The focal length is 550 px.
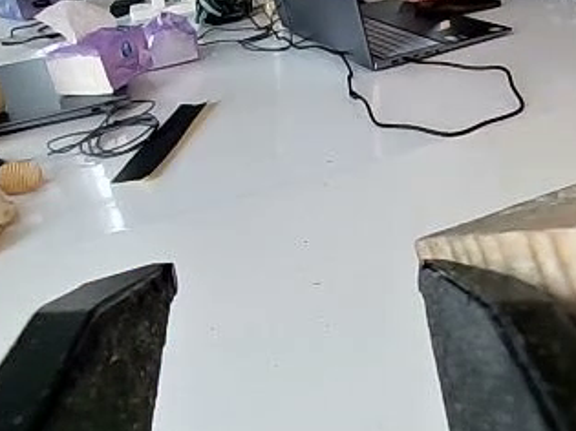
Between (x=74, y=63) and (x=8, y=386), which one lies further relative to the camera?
(x=74, y=63)

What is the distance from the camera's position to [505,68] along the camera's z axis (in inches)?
30.00

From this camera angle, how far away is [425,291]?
0.328ft

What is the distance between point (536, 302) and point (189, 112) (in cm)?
74.0

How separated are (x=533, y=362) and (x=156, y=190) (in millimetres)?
564

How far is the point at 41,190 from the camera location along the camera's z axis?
0.62 metres

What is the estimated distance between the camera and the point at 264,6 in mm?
1180

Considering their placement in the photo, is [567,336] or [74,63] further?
[74,63]

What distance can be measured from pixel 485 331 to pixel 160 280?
5.4 cm

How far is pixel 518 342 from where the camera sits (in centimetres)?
6.5

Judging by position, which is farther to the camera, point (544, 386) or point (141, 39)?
point (141, 39)

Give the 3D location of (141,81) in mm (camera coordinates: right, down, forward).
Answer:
(-245, -224, 933)

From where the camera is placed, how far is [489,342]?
0.07 meters

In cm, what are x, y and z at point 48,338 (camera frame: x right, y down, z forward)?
(-2.9, 1.5, 6.7)

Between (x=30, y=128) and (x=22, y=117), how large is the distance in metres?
0.03

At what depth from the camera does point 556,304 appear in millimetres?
70

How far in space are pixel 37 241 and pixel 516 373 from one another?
545 mm

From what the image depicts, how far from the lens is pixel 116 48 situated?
0.81m

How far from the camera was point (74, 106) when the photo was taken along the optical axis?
79.6 centimetres

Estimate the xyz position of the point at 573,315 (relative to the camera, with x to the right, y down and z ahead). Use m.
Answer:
(0.038, 0.013, 0.074)
